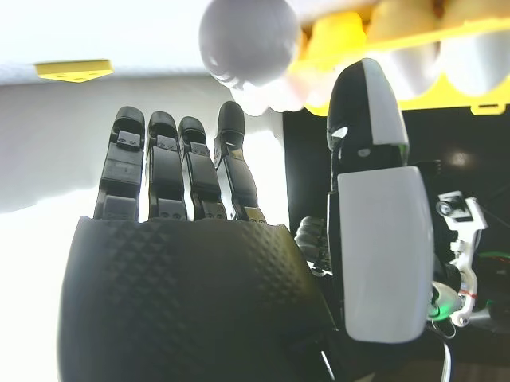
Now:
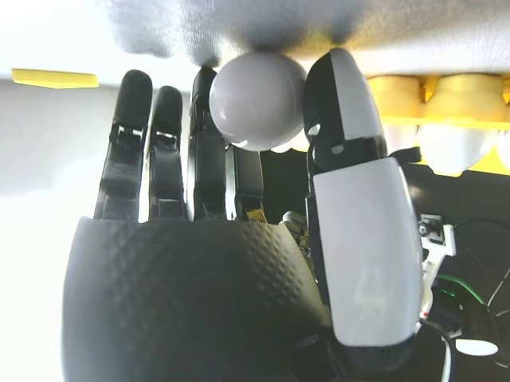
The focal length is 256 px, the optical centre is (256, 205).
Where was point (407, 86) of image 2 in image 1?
[418, 3]
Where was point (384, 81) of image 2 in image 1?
[391, 3]
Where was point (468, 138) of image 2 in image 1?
[495, 45]
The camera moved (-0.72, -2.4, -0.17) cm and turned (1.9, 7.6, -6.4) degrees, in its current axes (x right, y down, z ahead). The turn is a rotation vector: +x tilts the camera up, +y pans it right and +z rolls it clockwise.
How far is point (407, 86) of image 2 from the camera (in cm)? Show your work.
In image 1: (418, 3)
Lens distortion: too large to triangulate
Depth ≈ 13.0 cm
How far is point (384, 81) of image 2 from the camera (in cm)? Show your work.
In image 1: (391, 3)
Lens distortion: too large to triangulate
Depth ≈ 13.1 cm
